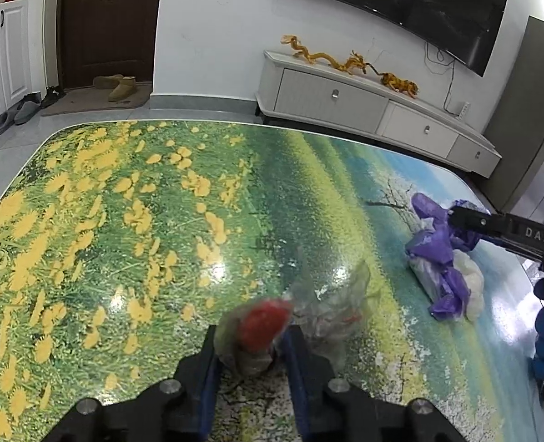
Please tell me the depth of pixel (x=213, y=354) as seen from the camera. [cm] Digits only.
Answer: 9.2
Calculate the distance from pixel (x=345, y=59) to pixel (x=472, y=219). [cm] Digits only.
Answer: 154.7
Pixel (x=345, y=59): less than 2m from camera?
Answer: yes
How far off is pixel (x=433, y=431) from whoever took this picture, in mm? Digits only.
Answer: 49
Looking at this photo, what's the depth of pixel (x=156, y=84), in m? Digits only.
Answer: 1.384
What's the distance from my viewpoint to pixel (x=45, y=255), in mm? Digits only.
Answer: 133
